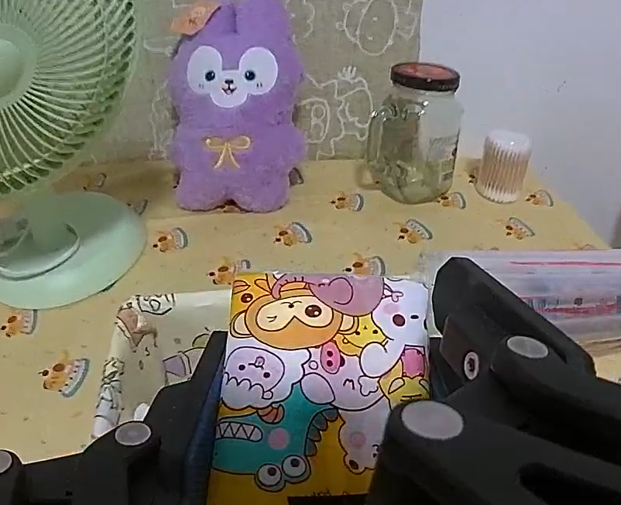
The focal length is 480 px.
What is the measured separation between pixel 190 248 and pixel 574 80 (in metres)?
0.554

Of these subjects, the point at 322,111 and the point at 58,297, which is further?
the point at 322,111

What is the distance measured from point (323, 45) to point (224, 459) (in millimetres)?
501

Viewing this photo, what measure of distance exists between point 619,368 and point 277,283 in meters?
0.324

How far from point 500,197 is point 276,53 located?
0.294 m

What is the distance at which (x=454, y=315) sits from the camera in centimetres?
9.7

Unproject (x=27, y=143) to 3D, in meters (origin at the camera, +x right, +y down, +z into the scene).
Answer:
(-0.183, -0.067, 0.262)

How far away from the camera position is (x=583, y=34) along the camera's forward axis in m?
0.529

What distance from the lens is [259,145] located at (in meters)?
0.449

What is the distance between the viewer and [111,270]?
393 millimetres

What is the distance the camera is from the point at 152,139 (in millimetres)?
541

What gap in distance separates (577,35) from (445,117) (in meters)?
0.287

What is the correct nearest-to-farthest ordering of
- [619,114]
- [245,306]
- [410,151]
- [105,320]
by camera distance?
[245,306] → [105,320] → [410,151] → [619,114]

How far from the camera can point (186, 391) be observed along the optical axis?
0.092 meters

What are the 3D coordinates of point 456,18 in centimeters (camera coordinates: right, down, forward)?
(17.5, -27.8, 50.4)

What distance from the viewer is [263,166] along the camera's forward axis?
0.457m

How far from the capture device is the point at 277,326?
108 millimetres

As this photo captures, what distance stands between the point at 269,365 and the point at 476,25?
0.551m

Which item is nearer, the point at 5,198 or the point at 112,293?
the point at 5,198

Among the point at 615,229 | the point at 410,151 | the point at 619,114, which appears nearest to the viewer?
the point at 410,151

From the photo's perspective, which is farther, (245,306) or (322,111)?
(322,111)

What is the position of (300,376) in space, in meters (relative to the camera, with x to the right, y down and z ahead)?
(-0.002, 0.027, 0.100)

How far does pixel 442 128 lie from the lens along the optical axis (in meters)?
0.460
